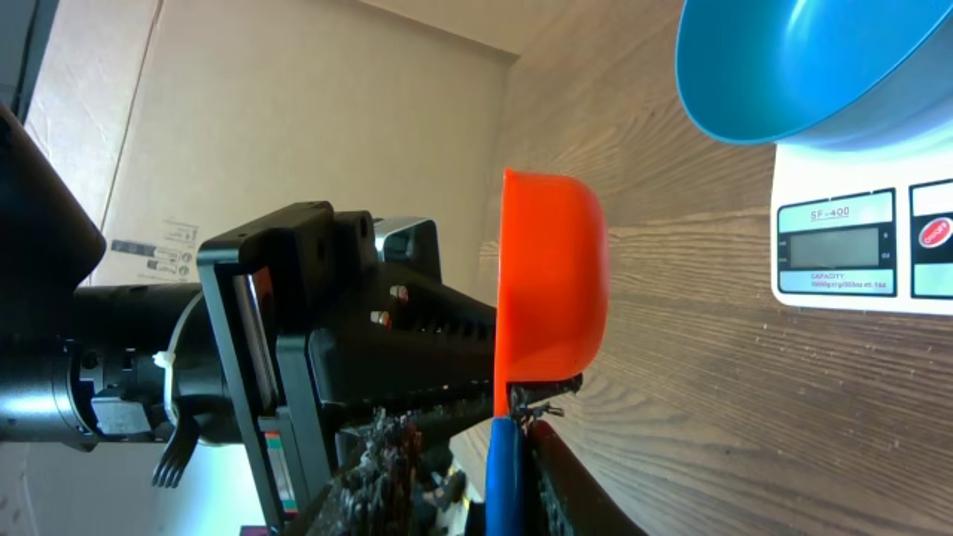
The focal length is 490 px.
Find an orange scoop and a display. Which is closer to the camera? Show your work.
Orange scoop: pixel (554, 244), depth ≈ 11.9 cm
Display: pixel (831, 247), depth ≈ 27.4 cm
Comparison: 11.9 < 27.4
Answer: orange scoop
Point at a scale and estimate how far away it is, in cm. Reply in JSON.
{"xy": [861, 200], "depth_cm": 26.0}
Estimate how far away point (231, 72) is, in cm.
79.2
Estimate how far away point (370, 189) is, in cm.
88.3
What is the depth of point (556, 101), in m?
0.732
